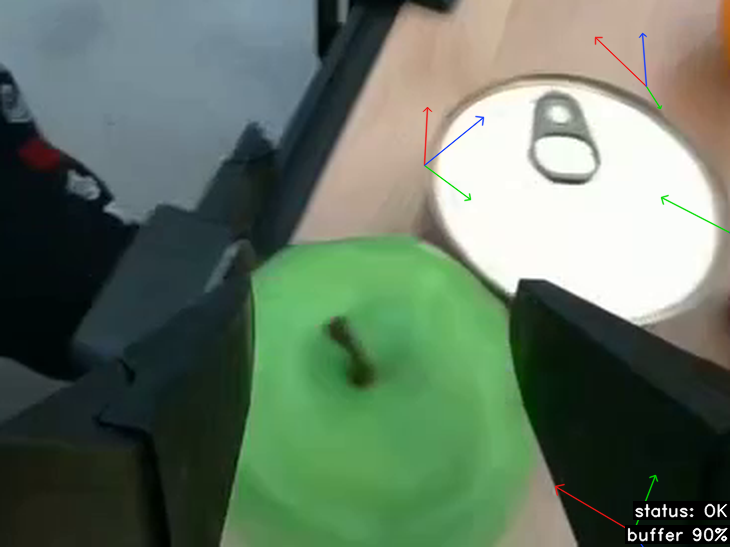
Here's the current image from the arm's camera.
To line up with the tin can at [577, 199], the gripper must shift right.
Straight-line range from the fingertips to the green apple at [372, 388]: 1.0in.
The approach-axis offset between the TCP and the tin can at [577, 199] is 2.8in.
